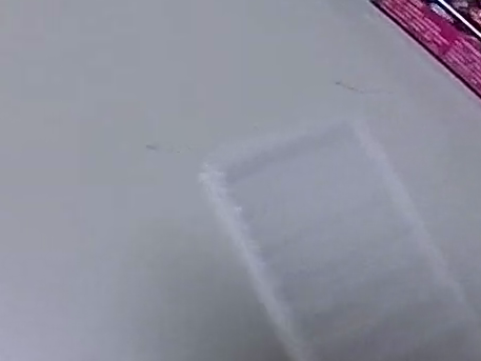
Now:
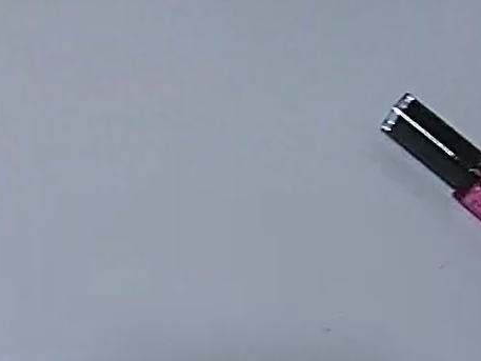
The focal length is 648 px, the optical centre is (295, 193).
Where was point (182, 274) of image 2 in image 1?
out of view
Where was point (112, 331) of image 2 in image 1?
out of view
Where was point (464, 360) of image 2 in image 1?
[352, 207]
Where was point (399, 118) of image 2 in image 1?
out of view
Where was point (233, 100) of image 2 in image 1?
out of view
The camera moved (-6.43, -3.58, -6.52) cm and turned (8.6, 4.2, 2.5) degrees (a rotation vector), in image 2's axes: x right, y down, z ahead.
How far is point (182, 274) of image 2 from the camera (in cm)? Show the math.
Same point in image 1: out of view, so can't triangulate
Depth ~ 23.5 cm
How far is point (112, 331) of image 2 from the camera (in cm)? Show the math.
Same point in image 1: out of view, so can't triangulate
Depth ~ 21.6 cm
